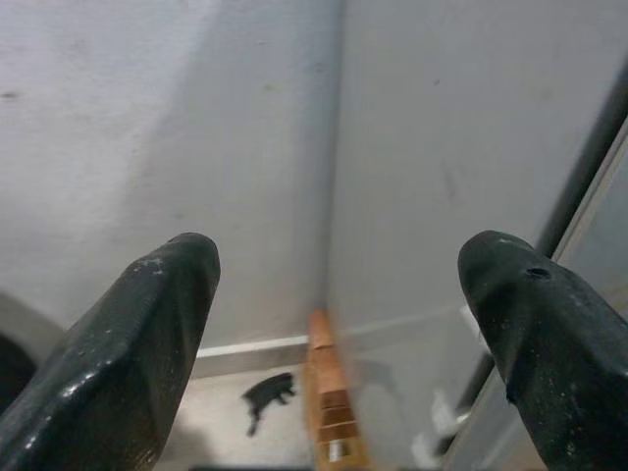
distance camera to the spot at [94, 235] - 64.4 centimetres
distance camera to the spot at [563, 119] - 18.2 centimetres
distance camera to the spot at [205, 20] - 48.5 centimetres
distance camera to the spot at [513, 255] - 8.5 centimetres
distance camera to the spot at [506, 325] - 8.1 centimetres
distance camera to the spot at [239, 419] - 86.0 centimetres
